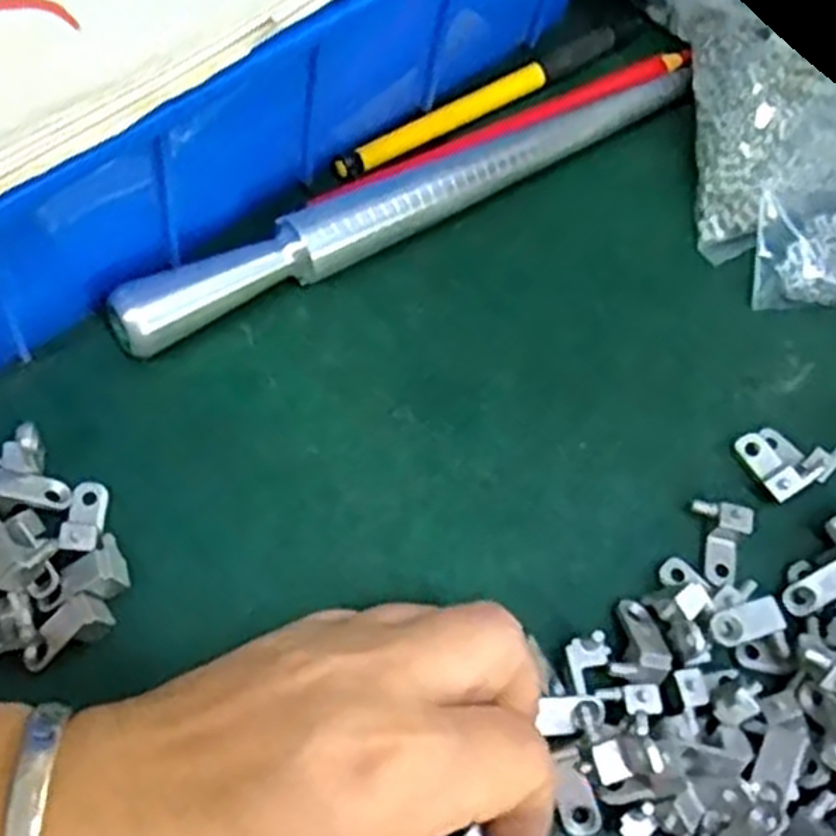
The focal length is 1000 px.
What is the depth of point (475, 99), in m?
0.36
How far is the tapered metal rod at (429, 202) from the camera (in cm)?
33.5
